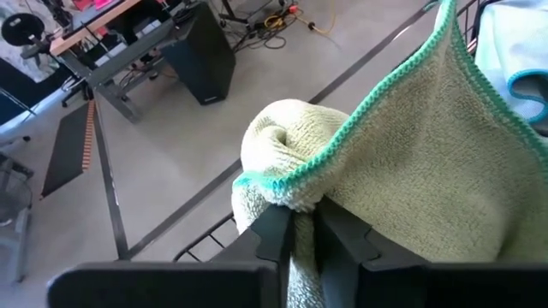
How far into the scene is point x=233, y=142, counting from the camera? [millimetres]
1929 mm

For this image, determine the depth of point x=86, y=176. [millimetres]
2390 mm

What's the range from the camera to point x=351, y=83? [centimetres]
187.2 cm

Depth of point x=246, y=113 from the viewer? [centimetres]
208.4 cm

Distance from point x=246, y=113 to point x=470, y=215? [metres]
2.005 m

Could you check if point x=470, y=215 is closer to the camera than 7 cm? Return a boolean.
false

